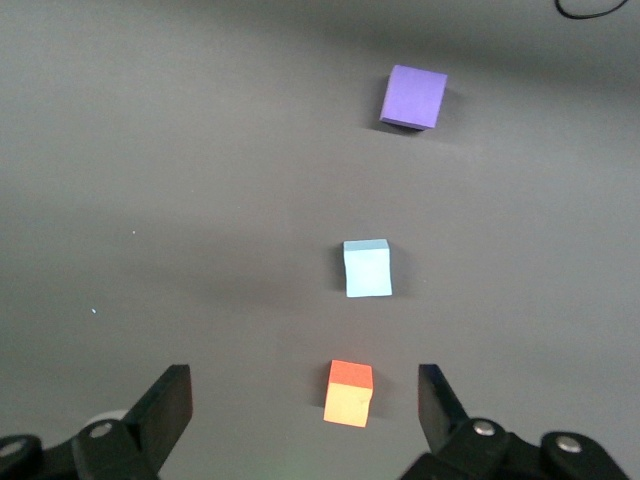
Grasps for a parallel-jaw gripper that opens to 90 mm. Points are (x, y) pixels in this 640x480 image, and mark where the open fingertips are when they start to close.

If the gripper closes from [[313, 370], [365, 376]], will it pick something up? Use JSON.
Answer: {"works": false, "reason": "finger_hits_object"}

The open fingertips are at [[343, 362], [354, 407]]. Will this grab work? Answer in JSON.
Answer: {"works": false, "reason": "finger_hits_object"}

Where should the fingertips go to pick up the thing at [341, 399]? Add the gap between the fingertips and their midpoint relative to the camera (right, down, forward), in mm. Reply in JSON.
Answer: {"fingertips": [[320, 387], [374, 396]], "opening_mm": 80, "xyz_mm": [37, 222, 569]}

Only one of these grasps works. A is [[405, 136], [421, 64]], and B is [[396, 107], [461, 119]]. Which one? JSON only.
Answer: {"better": "A", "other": "finger_hits_object"}

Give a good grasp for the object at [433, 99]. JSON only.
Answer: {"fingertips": [[377, 93], [444, 106]]}

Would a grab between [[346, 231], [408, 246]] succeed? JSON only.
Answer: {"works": false, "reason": "slips"}

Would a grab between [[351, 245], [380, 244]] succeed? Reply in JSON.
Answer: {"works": false, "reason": "too_narrow"}

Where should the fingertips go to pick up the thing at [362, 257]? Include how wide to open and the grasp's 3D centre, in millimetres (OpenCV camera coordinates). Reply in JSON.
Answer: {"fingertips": [[338, 267], [395, 265]], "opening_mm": 76, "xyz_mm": [59, 34, 524]}

